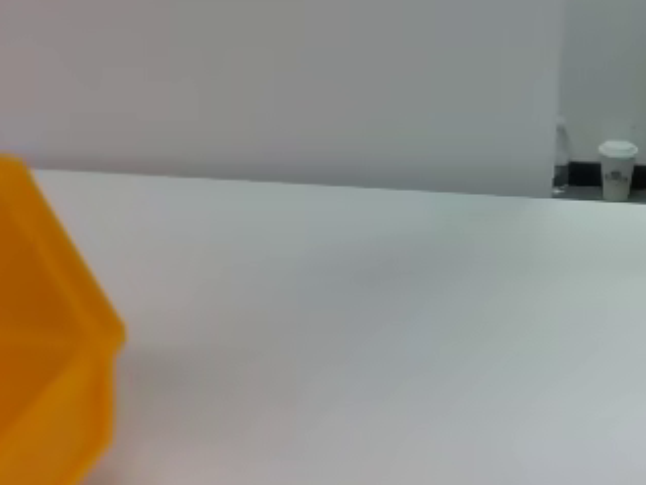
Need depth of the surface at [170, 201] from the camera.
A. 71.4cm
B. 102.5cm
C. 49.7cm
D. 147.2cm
A.
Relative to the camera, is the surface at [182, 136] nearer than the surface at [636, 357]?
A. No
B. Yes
A.
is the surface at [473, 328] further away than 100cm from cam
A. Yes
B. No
B.
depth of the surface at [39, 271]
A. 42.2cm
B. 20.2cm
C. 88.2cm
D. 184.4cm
A.
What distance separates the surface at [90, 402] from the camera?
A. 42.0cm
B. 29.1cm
A.
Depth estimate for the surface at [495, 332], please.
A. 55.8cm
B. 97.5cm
A.
